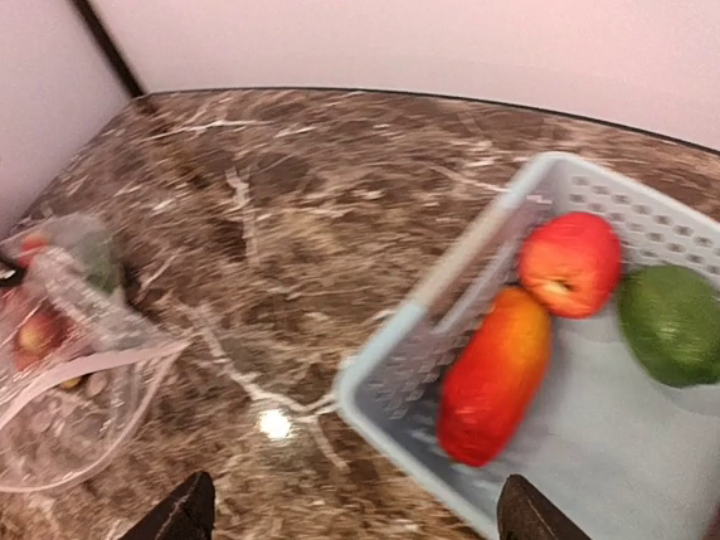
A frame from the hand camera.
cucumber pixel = Can't see any cucumber
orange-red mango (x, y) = (494, 375)
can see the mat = No
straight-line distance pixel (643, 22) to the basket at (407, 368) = 38.4 cm
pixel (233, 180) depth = 46.5 cm
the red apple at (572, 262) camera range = 22.9 cm
